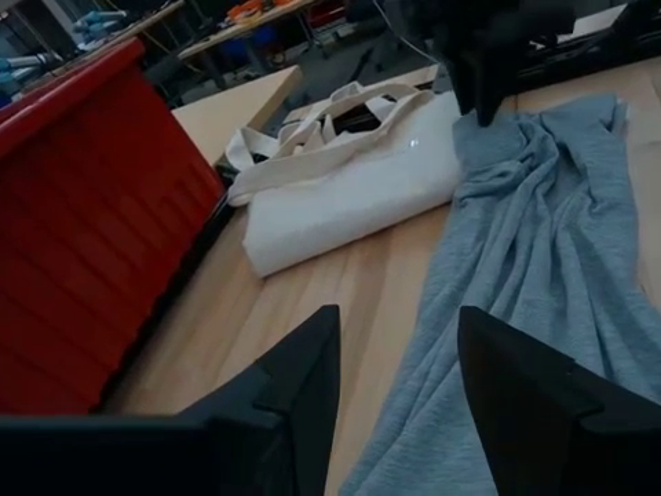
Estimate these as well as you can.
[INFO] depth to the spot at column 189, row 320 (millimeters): 507
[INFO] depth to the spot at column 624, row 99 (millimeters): 443
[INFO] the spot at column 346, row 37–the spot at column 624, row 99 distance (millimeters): 4080
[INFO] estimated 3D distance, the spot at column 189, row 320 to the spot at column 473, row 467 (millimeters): 352
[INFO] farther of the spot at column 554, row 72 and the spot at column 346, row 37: spot at column 346, row 37
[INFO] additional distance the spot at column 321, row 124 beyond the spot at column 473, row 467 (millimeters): 401
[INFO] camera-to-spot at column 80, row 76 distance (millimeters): 439
